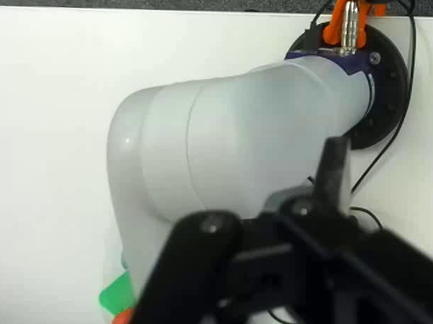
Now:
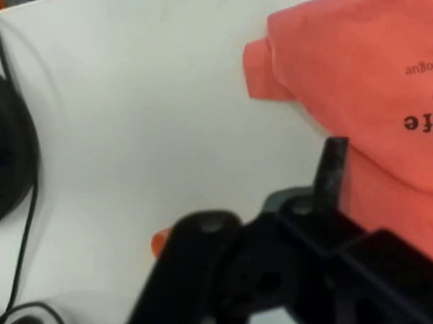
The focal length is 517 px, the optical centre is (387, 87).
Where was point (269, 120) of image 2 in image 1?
out of view
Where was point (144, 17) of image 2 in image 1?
out of view
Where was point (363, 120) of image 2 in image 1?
out of view
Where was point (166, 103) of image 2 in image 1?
out of view
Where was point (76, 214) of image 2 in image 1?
[408, 162]
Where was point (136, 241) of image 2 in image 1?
out of view
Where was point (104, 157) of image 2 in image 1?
out of view
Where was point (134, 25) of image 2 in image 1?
out of view
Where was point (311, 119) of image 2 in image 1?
out of view
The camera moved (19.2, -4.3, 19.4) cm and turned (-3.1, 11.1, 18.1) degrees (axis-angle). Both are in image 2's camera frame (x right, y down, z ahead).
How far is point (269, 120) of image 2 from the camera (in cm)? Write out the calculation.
Match in image 1: out of view, so can't triangulate
Depth by eye ≈ 43.2 cm
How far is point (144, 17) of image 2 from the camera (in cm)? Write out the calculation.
Match in image 1: out of view, so can't triangulate
Depth by eye ≈ 41.0 cm
